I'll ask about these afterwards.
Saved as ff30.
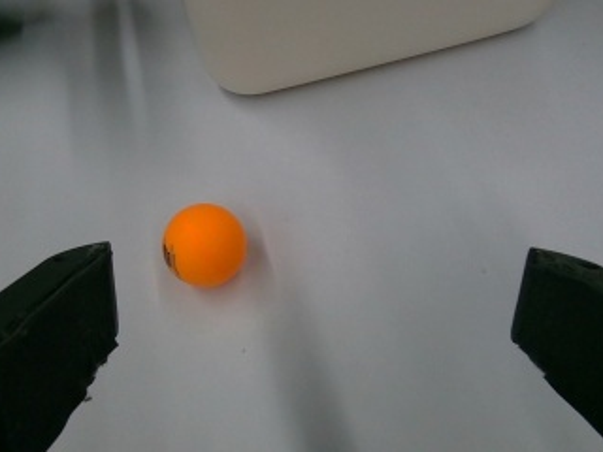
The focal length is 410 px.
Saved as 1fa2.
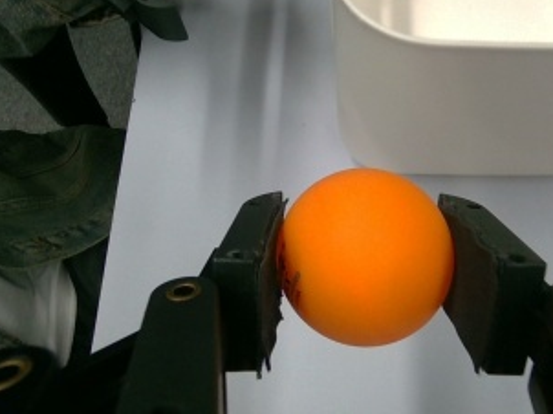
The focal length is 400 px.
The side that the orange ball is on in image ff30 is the left.
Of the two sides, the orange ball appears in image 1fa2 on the right.
